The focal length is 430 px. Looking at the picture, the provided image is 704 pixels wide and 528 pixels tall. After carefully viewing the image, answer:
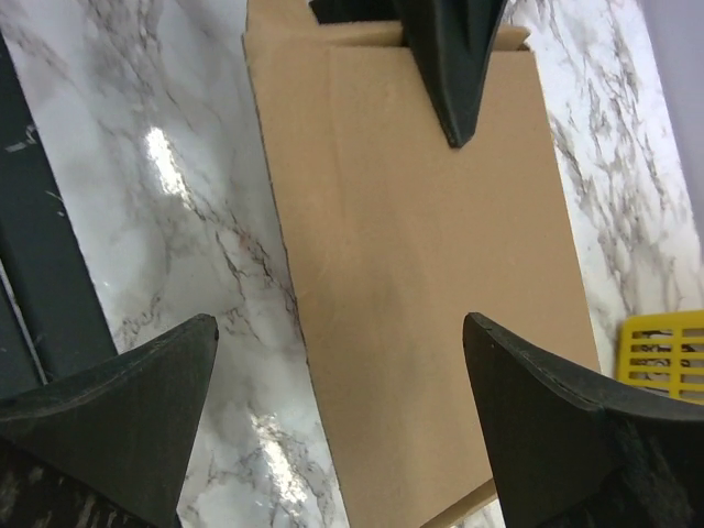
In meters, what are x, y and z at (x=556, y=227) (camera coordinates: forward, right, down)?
(0.219, 0.103, -0.020)

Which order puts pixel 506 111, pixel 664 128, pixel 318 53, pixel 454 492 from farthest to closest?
pixel 664 128 > pixel 506 111 > pixel 454 492 > pixel 318 53

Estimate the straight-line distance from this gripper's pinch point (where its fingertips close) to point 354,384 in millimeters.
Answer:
27

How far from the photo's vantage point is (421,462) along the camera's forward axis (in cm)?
17.3

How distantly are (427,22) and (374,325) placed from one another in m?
0.114

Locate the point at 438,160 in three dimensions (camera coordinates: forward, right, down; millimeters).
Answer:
(180, 35, -44)

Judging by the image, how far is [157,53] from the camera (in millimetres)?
272

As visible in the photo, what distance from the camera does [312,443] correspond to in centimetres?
30.1

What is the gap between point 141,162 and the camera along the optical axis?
10.35 inches

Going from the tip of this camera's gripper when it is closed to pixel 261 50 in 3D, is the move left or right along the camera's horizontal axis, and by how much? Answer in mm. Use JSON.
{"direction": "left", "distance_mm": 24}

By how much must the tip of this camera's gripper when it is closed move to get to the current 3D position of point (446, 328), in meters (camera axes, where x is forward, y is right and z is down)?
(0.031, 0.044, 0.006)

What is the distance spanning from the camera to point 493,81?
0.198 metres

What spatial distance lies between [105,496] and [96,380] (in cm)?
2.3

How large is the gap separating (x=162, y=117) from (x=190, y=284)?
0.351 feet

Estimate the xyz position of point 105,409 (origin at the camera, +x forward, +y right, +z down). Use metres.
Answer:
(0.083, -0.049, 0.028)

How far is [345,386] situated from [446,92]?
12.1 cm

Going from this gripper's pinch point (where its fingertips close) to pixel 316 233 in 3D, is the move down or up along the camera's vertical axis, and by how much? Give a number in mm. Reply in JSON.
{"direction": "up", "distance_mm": 31}

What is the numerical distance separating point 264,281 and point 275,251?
0.022 m

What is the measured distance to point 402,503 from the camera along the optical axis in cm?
17.0

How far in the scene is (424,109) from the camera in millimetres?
176

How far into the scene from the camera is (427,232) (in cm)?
17.6

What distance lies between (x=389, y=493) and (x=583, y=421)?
0.392 ft

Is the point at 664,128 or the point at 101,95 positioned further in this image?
the point at 664,128

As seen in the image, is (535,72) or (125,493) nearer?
(125,493)

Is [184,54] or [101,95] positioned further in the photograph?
[184,54]

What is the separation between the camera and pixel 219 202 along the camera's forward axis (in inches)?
11.16

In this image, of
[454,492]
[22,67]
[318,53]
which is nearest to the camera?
[318,53]
